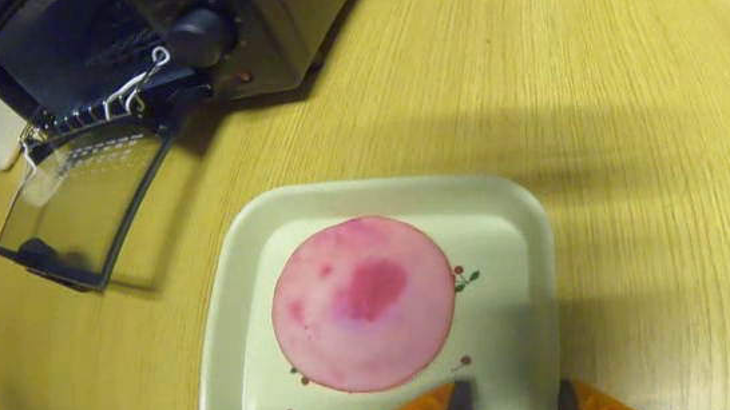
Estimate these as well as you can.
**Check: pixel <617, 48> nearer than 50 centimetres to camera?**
yes

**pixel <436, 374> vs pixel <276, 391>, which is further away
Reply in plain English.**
Farther: pixel <276, 391>

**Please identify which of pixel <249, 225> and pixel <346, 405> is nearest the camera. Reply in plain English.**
Going with pixel <346, 405>.

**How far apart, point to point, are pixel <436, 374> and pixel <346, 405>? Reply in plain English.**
About 4.1 centimetres.

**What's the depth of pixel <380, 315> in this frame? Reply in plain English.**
That's 17.0 centimetres.

